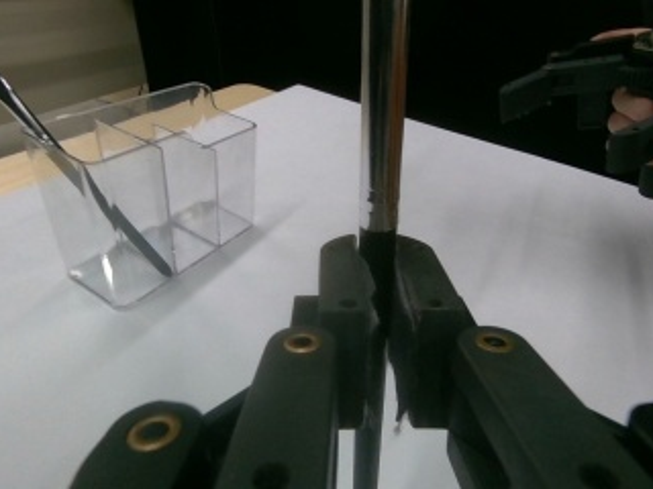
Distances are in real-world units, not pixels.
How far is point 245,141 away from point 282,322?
0.125 meters

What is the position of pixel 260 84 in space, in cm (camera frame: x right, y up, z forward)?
(-20.5, 49.7, 136.7)

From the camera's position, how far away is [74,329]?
10.03 inches

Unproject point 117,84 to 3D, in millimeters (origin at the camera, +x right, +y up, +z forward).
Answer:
(-774, 594, 1630)

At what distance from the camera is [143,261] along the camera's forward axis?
0.877 feet

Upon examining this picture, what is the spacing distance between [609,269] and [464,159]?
20.1 centimetres

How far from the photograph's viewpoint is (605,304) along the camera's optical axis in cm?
32.6

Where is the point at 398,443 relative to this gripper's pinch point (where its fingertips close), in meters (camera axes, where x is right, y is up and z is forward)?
(0.025, -0.094, 0.109)

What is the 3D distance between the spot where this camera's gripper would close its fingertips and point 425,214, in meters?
0.302

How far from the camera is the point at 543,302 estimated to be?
0.321 meters

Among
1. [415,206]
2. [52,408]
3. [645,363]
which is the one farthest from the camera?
[415,206]

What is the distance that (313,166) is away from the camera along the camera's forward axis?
17.78 inches

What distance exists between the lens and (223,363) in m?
0.248

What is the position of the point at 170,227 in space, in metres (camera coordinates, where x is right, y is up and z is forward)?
(-0.096, 0.011, 0.272)

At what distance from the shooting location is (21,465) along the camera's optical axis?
19.3cm

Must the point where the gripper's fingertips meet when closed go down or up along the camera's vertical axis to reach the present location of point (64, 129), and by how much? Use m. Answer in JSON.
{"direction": "up", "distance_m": 0.072}

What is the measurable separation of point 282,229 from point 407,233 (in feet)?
0.345

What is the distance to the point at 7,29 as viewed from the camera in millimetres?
1255

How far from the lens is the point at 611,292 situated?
0.339 meters

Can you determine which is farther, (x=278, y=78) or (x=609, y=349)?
(x=278, y=78)

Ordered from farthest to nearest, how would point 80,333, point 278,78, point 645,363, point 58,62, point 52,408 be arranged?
point 58,62 → point 278,78 → point 645,363 → point 80,333 → point 52,408

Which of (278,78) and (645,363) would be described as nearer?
(645,363)

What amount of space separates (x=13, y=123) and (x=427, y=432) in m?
1.592

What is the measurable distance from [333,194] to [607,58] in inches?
9.09

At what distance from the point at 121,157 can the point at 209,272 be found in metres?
0.108

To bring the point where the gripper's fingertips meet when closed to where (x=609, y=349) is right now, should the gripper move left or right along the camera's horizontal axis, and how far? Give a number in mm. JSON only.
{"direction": "right", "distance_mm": 176}

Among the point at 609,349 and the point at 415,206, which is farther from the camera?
the point at 415,206
